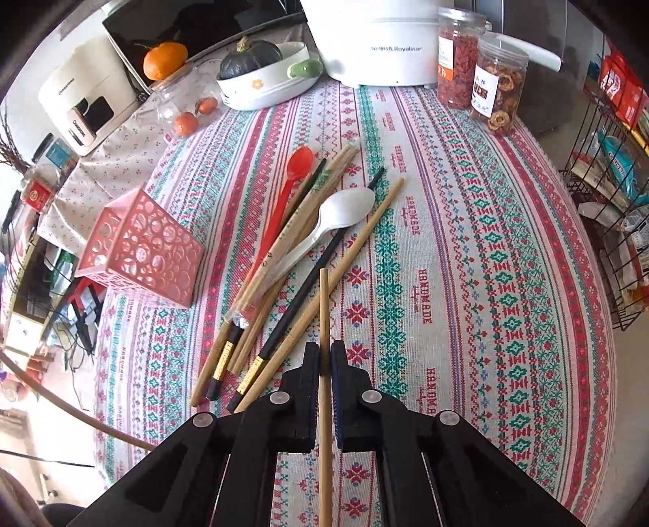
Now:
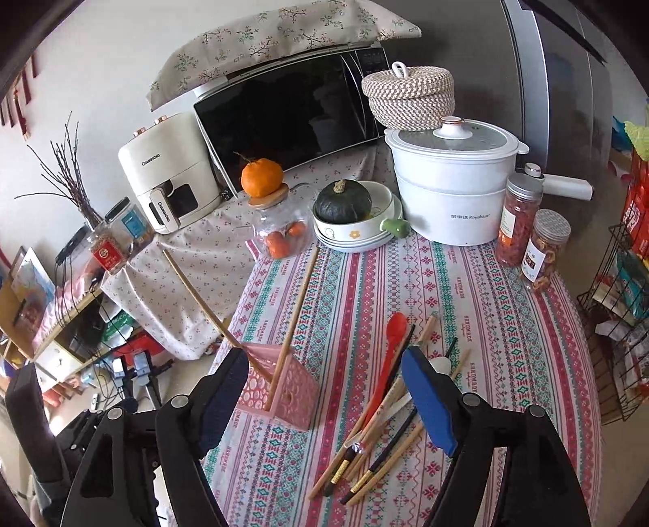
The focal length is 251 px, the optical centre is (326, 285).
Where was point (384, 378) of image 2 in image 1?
[277, 218]
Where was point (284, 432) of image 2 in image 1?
[168, 315]
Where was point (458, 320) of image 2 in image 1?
[387, 150]
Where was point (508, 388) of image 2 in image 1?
[470, 232]
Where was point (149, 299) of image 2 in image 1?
[80, 226]
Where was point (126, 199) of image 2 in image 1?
[49, 135]
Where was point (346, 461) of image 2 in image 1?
[229, 344]
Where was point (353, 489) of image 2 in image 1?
[240, 389]
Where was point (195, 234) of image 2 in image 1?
[113, 143]
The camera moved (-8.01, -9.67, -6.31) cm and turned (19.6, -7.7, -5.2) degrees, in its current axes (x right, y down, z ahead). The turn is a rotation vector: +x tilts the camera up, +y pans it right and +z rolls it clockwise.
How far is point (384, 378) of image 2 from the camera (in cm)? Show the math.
Match in image 1: (277, 218)
Lens distortion: too large to triangulate
Depth by eye ≈ 27.8 cm
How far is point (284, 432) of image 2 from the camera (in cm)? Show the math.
Match in image 1: (168, 315)
Lens distortion: too large to triangulate
Depth by eye ≈ 27.3 cm
